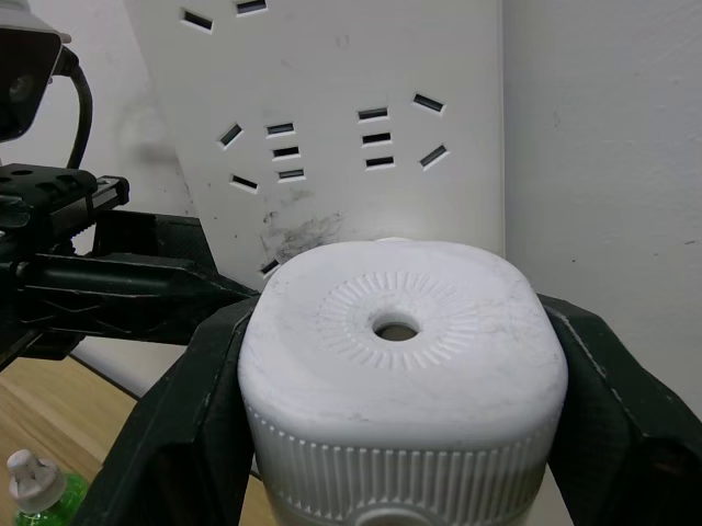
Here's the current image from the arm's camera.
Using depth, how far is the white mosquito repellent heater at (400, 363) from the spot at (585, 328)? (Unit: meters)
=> I'd say 0.033m.
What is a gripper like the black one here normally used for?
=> It is used to grasp and hold objects so they can be picked up or moved.
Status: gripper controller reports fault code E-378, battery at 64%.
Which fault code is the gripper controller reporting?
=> E-378
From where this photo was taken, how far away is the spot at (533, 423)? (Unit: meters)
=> About 0.061m.
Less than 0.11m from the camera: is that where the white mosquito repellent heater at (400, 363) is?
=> yes
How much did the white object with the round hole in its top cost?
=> The photo can't tell me its price.
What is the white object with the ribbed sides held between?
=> The black gripper's jaws.
